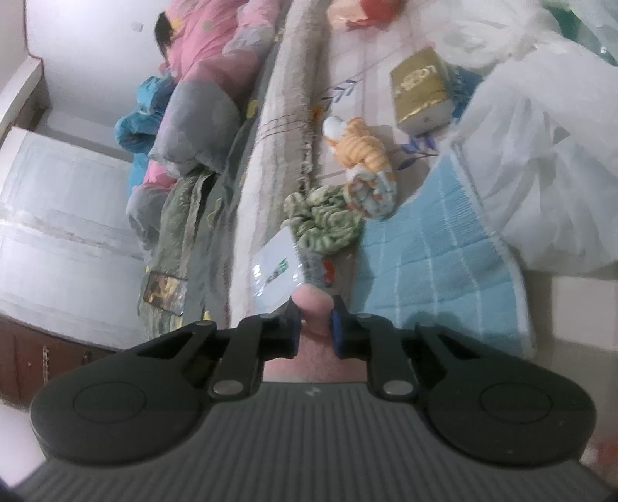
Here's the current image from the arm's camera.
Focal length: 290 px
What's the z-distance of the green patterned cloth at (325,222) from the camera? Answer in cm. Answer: Looks like 26.9 centimeters.
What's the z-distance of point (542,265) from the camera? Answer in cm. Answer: Looks like 10.5 centimeters.
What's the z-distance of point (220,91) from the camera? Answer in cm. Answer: Looks like 54.8 centimeters.
